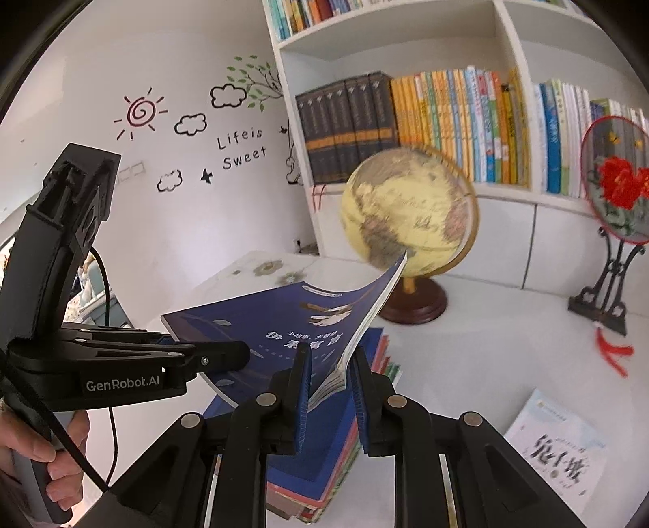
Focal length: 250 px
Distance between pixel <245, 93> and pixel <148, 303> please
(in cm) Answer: About 162.7 centimetres
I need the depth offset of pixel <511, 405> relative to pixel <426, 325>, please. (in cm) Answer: About -15.8 centimetres
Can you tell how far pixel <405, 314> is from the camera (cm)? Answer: About 38.8 centimetres
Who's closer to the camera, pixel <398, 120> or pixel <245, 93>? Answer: Pixel <398, 120>
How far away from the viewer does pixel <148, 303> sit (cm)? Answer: About 123.0 centimetres
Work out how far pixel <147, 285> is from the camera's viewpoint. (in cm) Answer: About 120.7 centimetres
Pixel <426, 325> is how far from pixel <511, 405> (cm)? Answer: About 19.0 centimetres
